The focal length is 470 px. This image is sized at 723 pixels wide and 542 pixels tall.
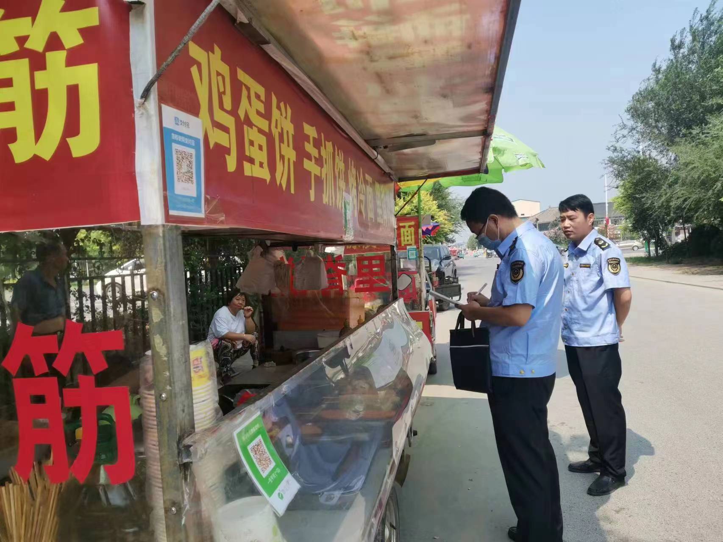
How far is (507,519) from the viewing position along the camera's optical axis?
286 cm

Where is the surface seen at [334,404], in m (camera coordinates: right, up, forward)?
(-0.12, -0.58, 2.03)

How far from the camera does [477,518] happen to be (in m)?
2.89

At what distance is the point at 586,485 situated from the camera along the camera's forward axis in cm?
320

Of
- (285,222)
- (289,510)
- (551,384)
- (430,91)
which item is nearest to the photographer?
(289,510)

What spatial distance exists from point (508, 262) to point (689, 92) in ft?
87.3

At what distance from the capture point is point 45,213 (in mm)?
1179

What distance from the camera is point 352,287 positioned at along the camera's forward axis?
6461 millimetres

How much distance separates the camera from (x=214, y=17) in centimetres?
154

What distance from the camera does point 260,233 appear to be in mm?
2994

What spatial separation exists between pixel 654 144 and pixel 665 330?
68.4ft

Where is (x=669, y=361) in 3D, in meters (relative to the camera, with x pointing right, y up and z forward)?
(3.82, -1.12, 5.81)

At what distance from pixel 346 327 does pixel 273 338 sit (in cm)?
104

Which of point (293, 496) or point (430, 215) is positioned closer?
point (293, 496)

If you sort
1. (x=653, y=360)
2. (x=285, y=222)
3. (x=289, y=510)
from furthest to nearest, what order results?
(x=653, y=360) → (x=285, y=222) → (x=289, y=510)

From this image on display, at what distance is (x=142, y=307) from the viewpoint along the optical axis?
2074 millimetres

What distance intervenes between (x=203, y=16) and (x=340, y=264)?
5222 mm

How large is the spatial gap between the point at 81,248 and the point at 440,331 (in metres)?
7.76

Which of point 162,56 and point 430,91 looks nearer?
point 162,56

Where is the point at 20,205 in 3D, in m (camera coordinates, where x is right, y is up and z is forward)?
(-0.86, 0.17, 1.19)

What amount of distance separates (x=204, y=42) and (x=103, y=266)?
4.45 feet

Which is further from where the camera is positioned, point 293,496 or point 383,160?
point 383,160

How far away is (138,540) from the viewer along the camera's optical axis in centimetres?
133
